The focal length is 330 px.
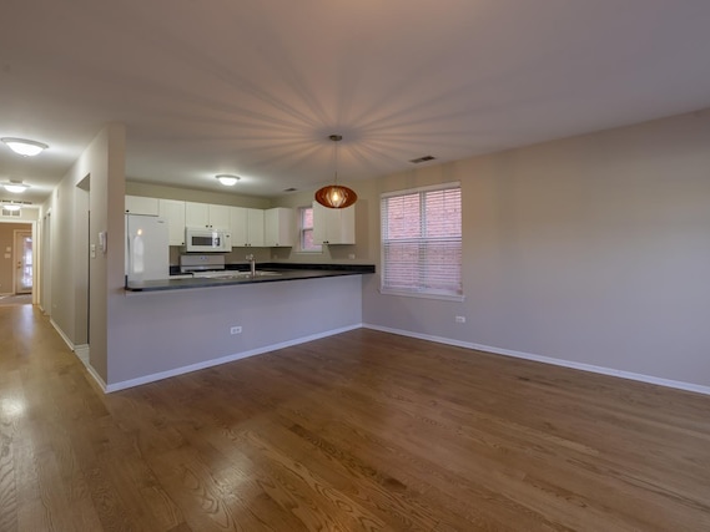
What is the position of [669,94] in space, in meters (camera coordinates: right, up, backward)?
(2.63, 1.44, -2.66)

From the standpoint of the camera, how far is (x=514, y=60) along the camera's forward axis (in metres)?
2.23

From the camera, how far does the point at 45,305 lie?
25.5 ft

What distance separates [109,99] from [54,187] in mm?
4954

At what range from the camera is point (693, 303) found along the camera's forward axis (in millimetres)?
2996

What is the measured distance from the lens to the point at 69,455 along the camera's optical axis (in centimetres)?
232

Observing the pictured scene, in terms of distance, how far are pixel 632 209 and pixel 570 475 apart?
277cm

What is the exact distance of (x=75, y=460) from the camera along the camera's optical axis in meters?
2.26

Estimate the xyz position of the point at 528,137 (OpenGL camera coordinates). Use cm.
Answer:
(199, 146, -371)

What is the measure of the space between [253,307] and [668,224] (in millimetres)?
4661

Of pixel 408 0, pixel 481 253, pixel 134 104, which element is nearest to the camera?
pixel 408 0

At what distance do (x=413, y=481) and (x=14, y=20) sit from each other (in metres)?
3.40

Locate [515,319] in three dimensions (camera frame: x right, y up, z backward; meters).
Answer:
(2.06, -0.68, -4.16)

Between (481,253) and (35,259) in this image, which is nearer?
(481,253)

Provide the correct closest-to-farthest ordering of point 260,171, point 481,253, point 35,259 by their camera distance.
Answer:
point 481,253, point 260,171, point 35,259

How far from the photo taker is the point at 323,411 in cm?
285

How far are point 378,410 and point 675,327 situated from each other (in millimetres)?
2984

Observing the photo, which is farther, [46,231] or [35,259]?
[35,259]

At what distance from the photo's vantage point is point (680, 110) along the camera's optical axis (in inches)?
116

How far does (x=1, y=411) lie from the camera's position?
2980 mm

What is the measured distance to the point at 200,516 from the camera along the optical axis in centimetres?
173

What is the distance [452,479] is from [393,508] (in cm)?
43

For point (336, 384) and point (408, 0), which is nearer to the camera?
point (408, 0)
